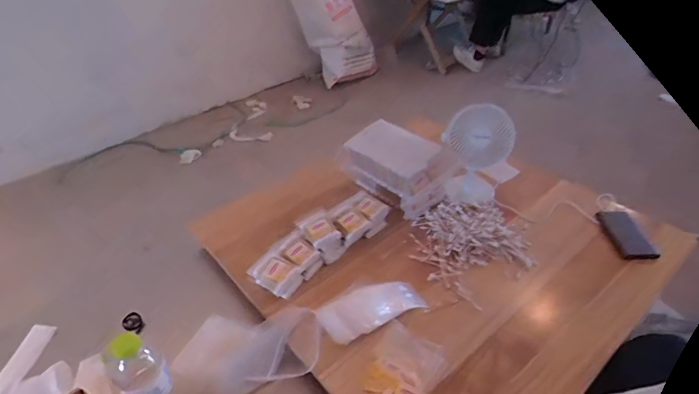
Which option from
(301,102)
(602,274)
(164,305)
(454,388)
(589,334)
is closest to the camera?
(454,388)

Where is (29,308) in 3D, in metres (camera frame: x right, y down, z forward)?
(-0.944, 0.328, 1.273)

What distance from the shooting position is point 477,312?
76.5cm

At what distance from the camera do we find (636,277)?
82.8 centimetres

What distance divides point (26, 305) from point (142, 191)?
99.4 centimetres

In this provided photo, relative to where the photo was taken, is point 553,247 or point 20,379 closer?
point 20,379

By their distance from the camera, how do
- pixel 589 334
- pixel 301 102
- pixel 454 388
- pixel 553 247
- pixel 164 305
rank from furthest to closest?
pixel 301 102, pixel 164 305, pixel 553 247, pixel 589 334, pixel 454 388

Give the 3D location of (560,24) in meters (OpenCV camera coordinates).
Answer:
(1.108, -0.906, 2.265)

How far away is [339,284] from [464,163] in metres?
0.382

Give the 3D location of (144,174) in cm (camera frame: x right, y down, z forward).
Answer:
(-105.4, -11.7, 222.3)

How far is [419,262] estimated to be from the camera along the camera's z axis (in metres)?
0.877

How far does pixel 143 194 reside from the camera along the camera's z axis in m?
2.197

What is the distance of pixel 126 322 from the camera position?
2.724 feet

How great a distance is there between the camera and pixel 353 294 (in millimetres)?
765

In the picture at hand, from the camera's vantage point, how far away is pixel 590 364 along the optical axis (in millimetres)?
711

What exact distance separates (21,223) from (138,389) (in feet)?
3.617

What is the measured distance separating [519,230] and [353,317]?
16.71 inches

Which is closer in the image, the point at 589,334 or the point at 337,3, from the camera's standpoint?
the point at 589,334

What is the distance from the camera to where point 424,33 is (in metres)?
2.762

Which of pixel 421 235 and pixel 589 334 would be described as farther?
pixel 421 235

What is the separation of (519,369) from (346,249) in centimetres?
38.0

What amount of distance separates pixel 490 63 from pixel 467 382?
2355 mm

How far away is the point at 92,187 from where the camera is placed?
2014mm
